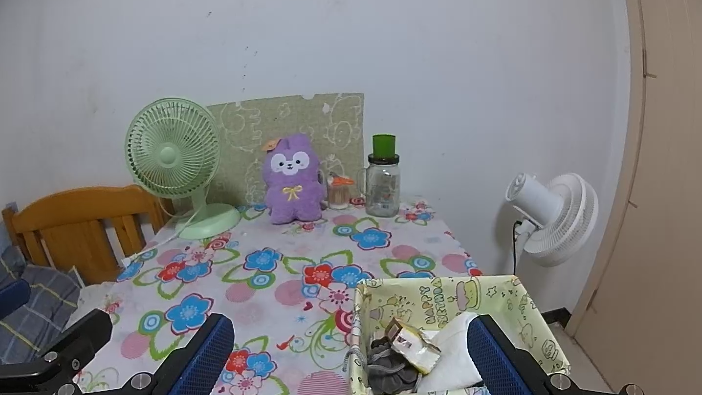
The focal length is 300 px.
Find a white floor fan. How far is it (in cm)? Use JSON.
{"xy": [559, 210], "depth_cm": 69.4}
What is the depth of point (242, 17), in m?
0.583
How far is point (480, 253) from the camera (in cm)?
98.1
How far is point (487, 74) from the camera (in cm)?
70.7
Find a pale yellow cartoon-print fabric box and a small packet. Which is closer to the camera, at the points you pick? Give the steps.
Pale yellow cartoon-print fabric box: pixel (426, 303), depth ~ 33.9 cm
Small packet: pixel (410, 341), depth ~ 25.9 cm
Comparison: 25.9 < 33.9
Closer: small packet
